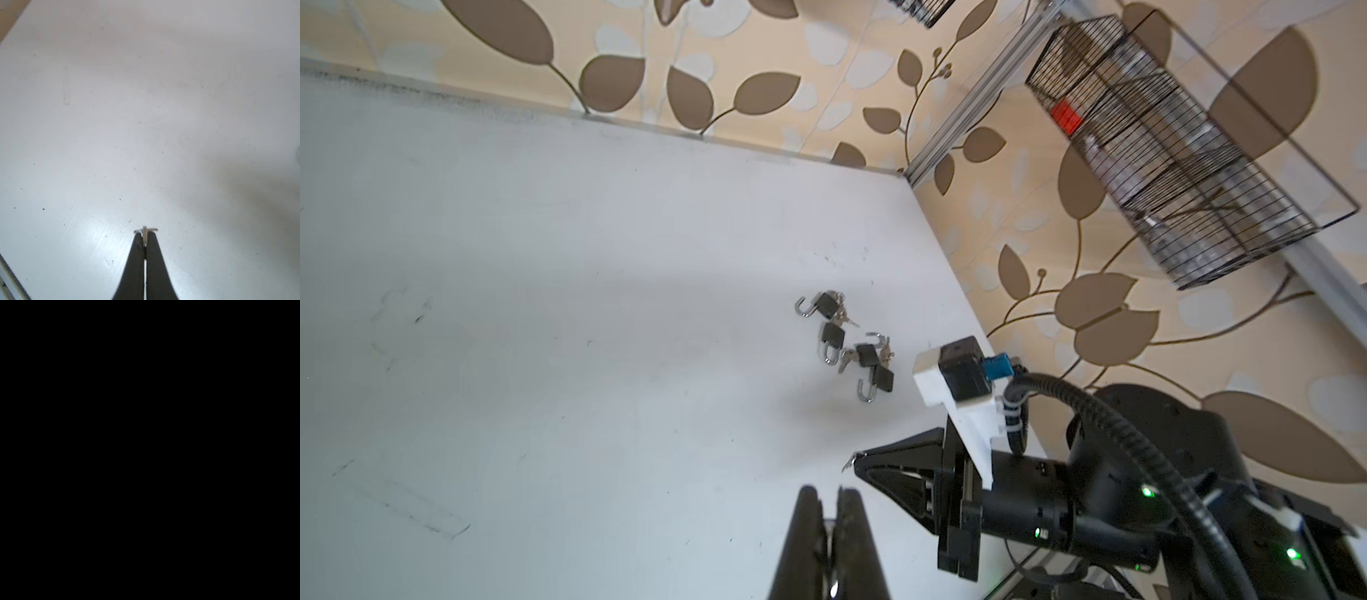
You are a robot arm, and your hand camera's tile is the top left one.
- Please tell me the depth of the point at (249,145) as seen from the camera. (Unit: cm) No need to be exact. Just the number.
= 22
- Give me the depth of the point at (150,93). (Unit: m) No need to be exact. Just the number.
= 0.28
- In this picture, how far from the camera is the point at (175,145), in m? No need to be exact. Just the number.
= 0.24
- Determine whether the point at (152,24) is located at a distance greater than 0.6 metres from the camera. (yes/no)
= No.
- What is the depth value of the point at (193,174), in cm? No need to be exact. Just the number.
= 22
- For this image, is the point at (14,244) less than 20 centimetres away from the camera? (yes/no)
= No.
